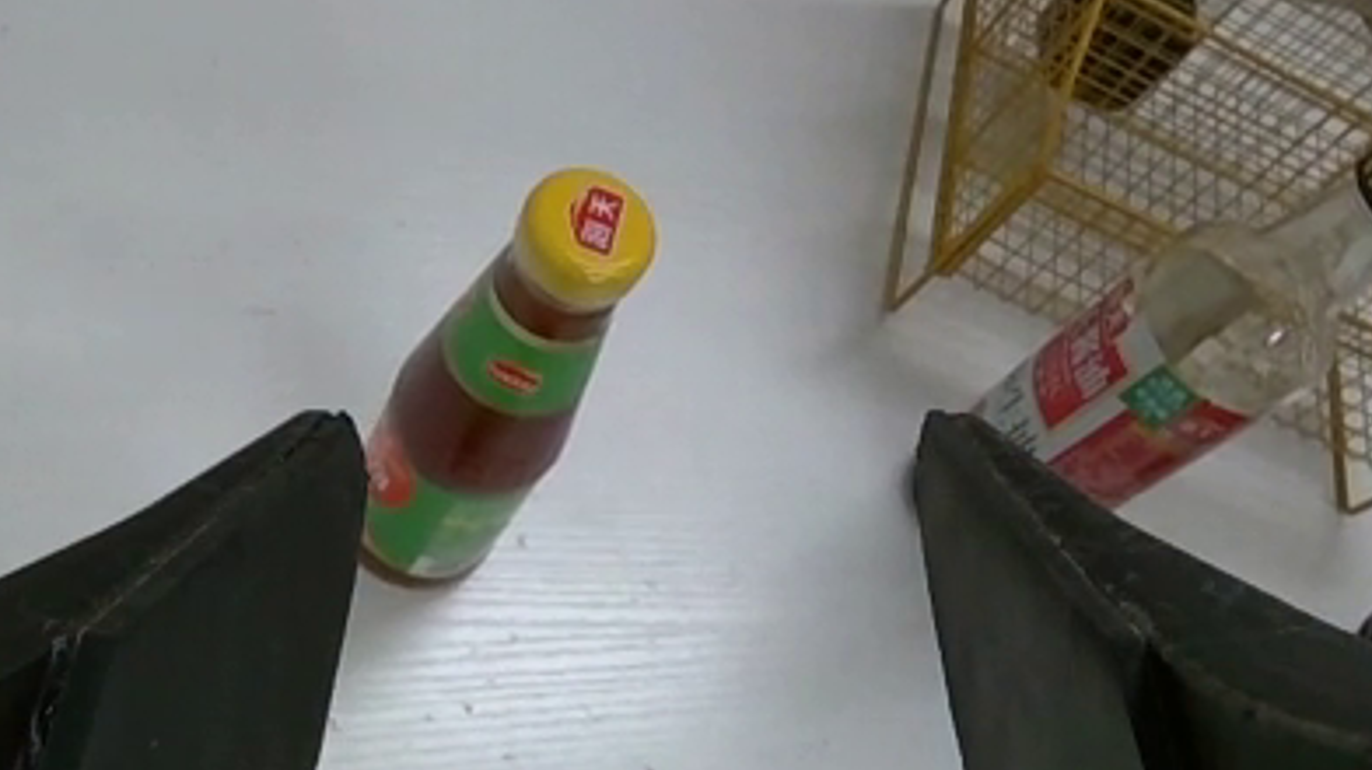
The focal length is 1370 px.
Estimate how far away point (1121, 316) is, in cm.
45.1
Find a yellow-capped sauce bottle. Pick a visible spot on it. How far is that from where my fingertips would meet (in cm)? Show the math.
Where the fingertips would meet: pixel (638, 438), depth ≈ 14.9 cm
Yellow-capped sauce bottle: pixel (484, 400), depth ≈ 36.1 cm
Forward = object depth - fingertip depth = 36.1 - 14.9 = 21.2 cm
Right of the fingertips ≈ -4.9 cm
Down from the fingertips ≈ 1.3 cm
Distance = √(forward² + right² + down²) = √(21.2² + (-4.9)² + 1.3²) = 21.8 cm
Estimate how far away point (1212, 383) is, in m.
0.43
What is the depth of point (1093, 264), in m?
0.67
